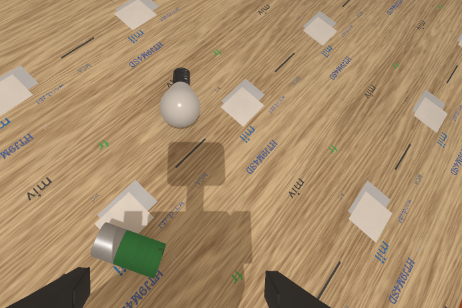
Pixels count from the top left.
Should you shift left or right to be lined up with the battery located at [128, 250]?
It's left for the battery located at [128, 250].
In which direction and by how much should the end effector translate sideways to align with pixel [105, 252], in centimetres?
5.5 cm left, more or less.
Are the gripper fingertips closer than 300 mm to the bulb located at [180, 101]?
yes
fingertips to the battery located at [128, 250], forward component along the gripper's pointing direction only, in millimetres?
Still 81 mm.
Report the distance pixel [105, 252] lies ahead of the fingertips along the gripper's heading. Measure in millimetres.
Roughly 81 mm.
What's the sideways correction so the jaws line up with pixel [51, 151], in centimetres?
Best guess: 11.6 cm left.
